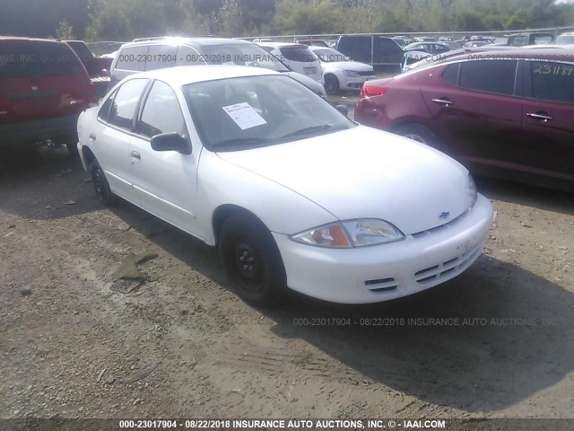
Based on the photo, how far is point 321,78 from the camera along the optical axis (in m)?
14.5

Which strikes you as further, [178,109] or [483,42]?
[483,42]

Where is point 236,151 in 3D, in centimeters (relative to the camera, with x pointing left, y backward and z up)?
(38, -407, 48)

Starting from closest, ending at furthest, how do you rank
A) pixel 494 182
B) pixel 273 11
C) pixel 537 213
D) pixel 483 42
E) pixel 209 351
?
pixel 209 351, pixel 537 213, pixel 494 182, pixel 483 42, pixel 273 11

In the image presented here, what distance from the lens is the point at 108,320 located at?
392 cm

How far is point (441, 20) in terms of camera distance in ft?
139

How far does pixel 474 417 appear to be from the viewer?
2.78 meters

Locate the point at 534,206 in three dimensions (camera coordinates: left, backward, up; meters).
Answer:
(-2.56, -5.62, 0.09)

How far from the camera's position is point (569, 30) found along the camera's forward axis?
1694 centimetres

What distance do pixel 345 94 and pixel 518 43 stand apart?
5.64 meters

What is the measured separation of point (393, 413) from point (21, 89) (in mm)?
6961

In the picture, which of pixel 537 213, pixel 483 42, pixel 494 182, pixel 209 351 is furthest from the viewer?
pixel 483 42

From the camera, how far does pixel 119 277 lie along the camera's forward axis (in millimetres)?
4547

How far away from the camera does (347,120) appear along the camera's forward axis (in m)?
4.93

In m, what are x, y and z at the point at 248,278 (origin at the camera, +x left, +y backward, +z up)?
(0.27, -3.88, -0.45)

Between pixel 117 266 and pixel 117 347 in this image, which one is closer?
pixel 117 347

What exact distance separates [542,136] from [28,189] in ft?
20.8

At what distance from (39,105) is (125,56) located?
3827 mm

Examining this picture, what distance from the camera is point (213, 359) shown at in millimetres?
3393

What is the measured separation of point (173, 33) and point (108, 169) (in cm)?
3421

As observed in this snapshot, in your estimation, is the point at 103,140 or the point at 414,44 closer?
the point at 103,140

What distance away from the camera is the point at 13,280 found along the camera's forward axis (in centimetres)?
463

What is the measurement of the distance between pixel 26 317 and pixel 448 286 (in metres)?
3.15
